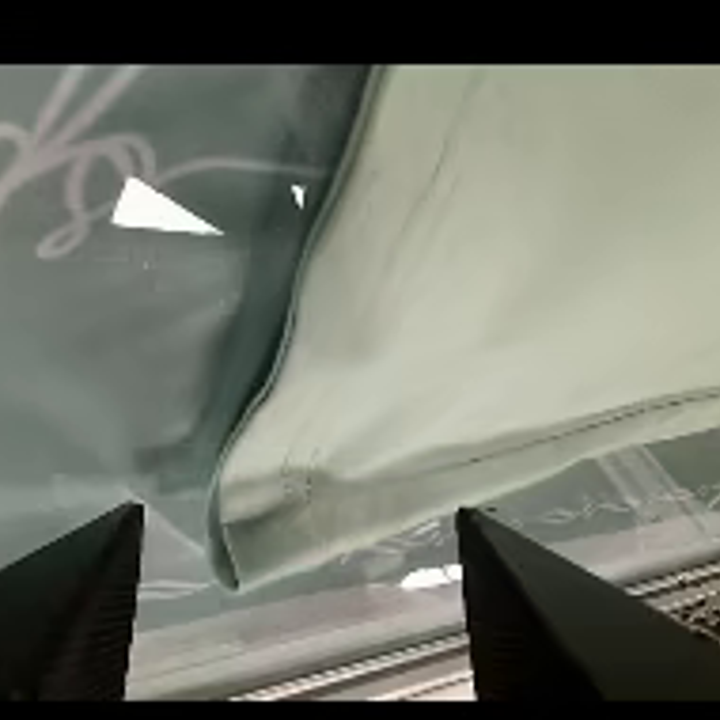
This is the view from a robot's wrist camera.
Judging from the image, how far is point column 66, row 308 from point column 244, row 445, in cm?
6.1 centimetres
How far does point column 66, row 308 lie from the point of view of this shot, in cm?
14.1 centimetres
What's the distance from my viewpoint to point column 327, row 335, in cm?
17.8 centimetres
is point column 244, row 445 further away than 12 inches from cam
no
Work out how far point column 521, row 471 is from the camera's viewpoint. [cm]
26.8 centimetres
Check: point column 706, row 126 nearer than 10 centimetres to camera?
no
